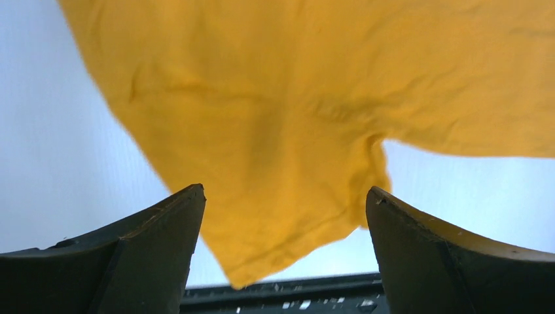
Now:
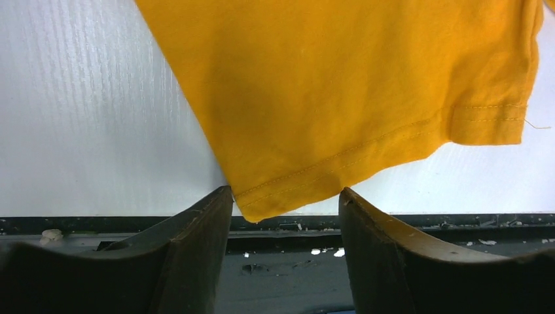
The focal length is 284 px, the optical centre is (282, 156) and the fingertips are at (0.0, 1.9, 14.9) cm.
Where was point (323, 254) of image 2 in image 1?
[291, 308]
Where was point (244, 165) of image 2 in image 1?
[229, 253]
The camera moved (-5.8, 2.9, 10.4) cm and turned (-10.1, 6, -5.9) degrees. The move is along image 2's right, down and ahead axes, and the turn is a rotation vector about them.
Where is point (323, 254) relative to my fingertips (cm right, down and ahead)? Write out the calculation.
Match in image 1: (291, 308)
Lens distortion: small
Without the rotation = (291, 308) rotated by (10.1, -6, 5.9) degrees = (249, 248)
Disparity in x = 249 − 323 = -74 px
Pixels from centre = 249 − 282 = -33 px
Depth = (focal length × move right − pixels from centre × move ahead) ÷ disparity = (284 × (-5.8) − (-33) × 10.4) ÷ (-74) = (-1647.2 − (-343.2)) ÷ (-74) = -1304 ÷ (-74) = 17.6 cm
Right of the camera = (x − centre x) × depth ÷ focal length = (323 − 282) × 17.6 ÷ 284 = 2.5 cm
Down from the camera = (y − centre y) × depth ÷ focal length = (254 − 156) × 17.6 ÷ 284 = 6.1 cm
From the fingertips = (right, down, depth) − fingertips = (2.5, 6.1, 17.6) − (0.0, 1.9, 14.9) = (2.5, 4.2, 2.7) cm
Between the fingers? no
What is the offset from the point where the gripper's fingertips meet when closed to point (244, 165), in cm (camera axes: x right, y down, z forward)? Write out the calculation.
Match in image 1: (229, 253)
Lens distortion: small
Without the rotation = (229, 253) rotated by (10.1, -6, 5.9) degrees = (193, 194)
Disparity in x = 193 − 244 = -51 px
Pixels from centre = 193 − 282 = -89 px
Depth = (focal length × move right − pixels from centre × move ahead) ÷ disparity = (284 × (-5.8) − (-89) × 10.4) ÷ (-51) = (-1647.2 − (-925.6)) ÷ (-51) = -721.6 ÷ (-51) = 14.1 cm
Right of the camera = (x − centre x) × depth ÷ focal length = (244 − 282) × 14.1 ÷ 284 = -1.9 cm
Down from the camera = (y − centre y) × depth ÷ focal length = (165 − 156) × 14.1 ÷ 284 = 0.4 cm
From the fingertips = (right, down, depth) − fingertips = (-1.9, 0.4, 14.1) − (0.0, 1.9, 14.9) = (-1.9, -1.5, -0.8) cm
Between the fingers? maybe
